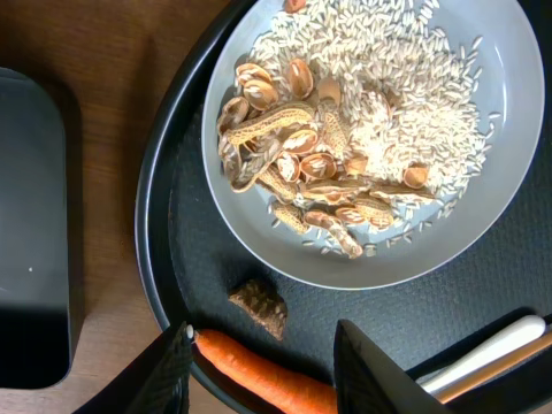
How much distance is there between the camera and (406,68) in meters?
0.199

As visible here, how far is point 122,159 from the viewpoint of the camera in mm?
215

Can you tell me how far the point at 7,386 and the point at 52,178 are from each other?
0.127 metres

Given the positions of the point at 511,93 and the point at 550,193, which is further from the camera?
the point at 550,193

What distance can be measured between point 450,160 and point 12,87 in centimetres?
24.8

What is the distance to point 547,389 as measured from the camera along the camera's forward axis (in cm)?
29.7

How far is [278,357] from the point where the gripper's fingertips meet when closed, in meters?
0.200

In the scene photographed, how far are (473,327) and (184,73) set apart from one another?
0.270m

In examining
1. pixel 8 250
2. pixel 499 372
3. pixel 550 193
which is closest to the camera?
pixel 8 250

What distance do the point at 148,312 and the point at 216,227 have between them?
0.266 ft

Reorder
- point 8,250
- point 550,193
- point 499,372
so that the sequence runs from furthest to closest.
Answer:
point 499,372 → point 550,193 → point 8,250

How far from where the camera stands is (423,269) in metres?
0.239

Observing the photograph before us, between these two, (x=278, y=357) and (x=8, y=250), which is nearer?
(x=8, y=250)

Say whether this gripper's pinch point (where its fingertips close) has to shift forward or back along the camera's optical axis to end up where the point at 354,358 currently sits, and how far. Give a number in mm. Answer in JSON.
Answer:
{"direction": "back", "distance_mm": 21}

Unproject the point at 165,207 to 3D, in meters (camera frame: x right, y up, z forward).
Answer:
(-0.067, 0.000, 0.222)

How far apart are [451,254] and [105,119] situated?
0.222 metres

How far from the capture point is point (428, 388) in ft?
0.954

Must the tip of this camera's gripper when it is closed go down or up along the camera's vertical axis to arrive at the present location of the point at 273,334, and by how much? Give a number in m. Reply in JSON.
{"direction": "down", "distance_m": 0.051}

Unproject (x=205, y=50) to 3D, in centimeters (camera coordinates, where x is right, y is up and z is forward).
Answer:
(-3.4, 7.5, 17.8)

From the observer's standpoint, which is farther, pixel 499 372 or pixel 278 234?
pixel 499 372

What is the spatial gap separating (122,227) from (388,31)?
18.9 cm

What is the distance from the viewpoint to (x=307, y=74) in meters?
0.193

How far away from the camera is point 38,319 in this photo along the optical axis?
244 millimetres

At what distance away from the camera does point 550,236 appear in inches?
10.27

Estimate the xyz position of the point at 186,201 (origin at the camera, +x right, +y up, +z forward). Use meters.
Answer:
(-0.054, 0.003, 0.227)

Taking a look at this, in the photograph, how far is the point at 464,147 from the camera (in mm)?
224

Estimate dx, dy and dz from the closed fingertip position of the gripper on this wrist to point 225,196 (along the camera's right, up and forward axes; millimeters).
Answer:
(-25, 40, 117)
